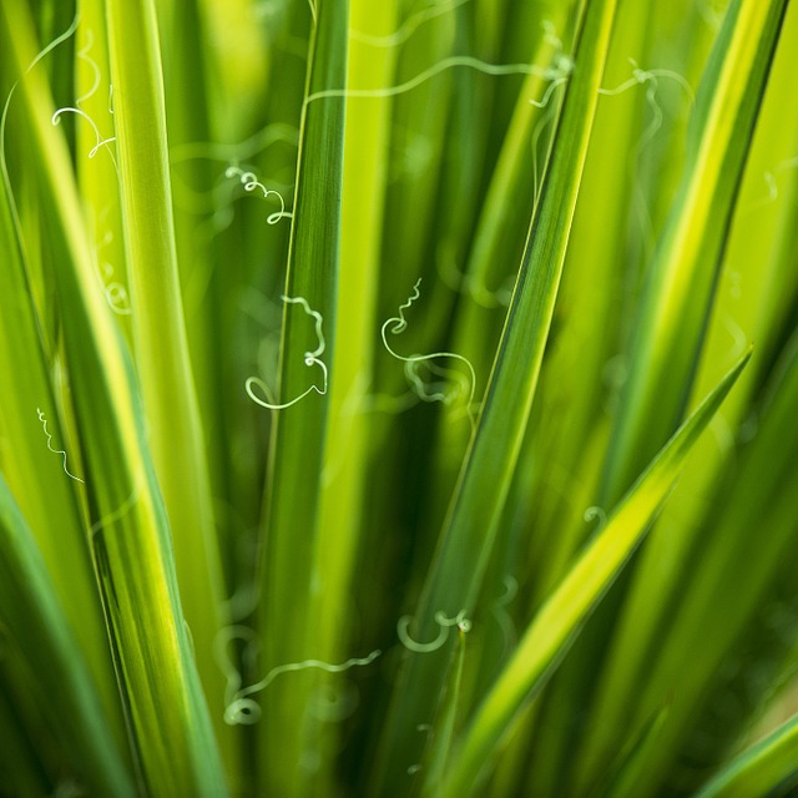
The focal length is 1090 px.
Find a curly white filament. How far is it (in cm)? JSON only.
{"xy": [306, 359], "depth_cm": 37.7}
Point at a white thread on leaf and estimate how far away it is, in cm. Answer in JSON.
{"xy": [445, 65], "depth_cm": 42.5}
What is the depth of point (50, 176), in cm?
40.5
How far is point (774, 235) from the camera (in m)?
0.479
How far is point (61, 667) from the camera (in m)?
0.394
